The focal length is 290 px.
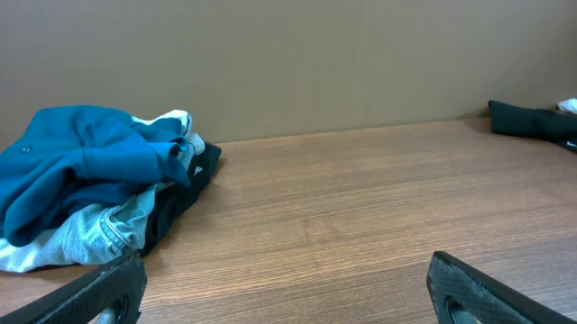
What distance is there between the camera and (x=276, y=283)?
0.304 meters

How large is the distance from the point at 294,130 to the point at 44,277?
18.46 inches

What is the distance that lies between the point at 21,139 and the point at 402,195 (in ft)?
1.810

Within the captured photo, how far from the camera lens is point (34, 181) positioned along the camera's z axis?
295 mm

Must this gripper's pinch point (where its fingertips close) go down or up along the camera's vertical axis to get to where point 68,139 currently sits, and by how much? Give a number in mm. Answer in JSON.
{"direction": "up", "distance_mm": 67}

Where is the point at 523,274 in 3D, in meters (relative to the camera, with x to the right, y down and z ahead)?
(0.246, 0.118, 0.304)

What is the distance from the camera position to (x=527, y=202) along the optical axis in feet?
1.352

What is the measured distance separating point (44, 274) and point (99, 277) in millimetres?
345

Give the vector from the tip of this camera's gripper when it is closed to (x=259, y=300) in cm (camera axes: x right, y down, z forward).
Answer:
(-2.8, 10.1, 19.1)

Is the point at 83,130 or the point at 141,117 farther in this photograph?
the point at 141,117

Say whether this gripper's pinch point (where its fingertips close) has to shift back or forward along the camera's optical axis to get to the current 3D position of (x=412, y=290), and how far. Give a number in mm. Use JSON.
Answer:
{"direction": "forward", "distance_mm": 196}

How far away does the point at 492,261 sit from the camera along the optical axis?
12.63 inches

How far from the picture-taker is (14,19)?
0.451m

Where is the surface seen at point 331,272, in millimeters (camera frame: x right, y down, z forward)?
(45, 118, 314)

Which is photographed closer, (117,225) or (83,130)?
(117,225)

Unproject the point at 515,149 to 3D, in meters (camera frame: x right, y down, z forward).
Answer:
(0.434, -0.025, 0.556)

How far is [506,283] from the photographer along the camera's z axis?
0.970 feet

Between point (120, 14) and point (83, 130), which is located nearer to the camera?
point (83, 130)

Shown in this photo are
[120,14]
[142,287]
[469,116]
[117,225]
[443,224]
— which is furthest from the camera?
[469,116]

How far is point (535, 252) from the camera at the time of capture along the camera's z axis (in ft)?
1.082

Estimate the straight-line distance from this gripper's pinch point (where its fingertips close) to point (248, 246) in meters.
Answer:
0.268

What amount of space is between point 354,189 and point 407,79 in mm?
323

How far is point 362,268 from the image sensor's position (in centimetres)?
31.8

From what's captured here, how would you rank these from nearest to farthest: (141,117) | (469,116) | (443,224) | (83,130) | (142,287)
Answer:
1. (142,287)
2. (443,224)
3. (83,130)
4. (141,117)
5. (469,116)

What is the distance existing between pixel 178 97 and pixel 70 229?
0.327 meters

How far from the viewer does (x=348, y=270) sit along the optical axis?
1.036 ft
